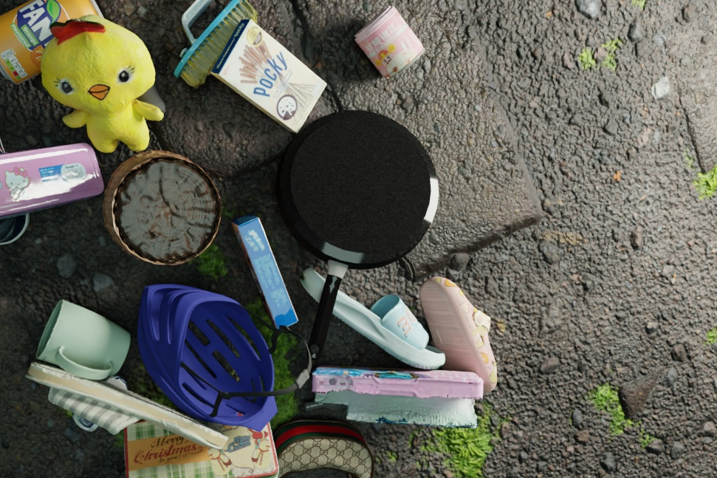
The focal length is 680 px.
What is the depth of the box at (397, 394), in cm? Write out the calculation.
Opposite edges: (312, 386), (482, 396)
True size ≈ 23.9 cm
Size in the image = sqrt((482 - 312)^2 + (396 - 386)^2) = 170 px
Distance from the camera = focal length * true size / size in the image = 680 * 23.9 / 170 = 95.6 cm
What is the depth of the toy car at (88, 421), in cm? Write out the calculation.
Opposite edges: (113, 376), (114, 435)
True size ≈ 8.3 cm
Size in the image = sqrt((114 - 113)^2 + (435 - 376)^2) = 59 px
Distance from the camera = focal length * true size / size in the image = 680 * 8.3 / 59 = 95.7 cm
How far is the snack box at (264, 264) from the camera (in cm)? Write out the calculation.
Opposite edges: (244, 216), (287, 327)
True size ≈ 16.4 cm
Size in the image = sqrt((287 - 244)^2 + (327 - 216)^2) = 119 px
Distance from the camera = focal length * true size / size in the image = 680 * 16.4 / 119 = 93.7 cm
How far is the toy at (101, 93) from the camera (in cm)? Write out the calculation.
Opposite edges: (101, 16), (102, 152)
True size ≈ 16.7 cm
Size in the image = sqrt((102 - 101)^2 + (152 - 16)^2) = 136 px
Distance from the camera = focal length * true size / size in the image = 680 * 16.7 / 136 = 83.5 cm
